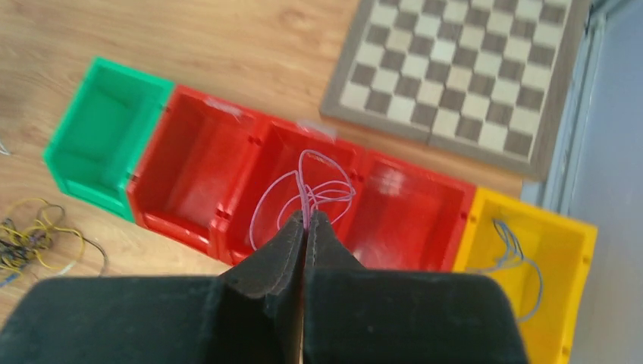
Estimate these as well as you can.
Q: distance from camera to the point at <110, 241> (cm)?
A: 44
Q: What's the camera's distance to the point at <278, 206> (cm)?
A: 43
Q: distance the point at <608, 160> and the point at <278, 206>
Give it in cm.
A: 41
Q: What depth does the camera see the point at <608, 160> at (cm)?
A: 39
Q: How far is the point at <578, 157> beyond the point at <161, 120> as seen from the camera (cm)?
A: 6
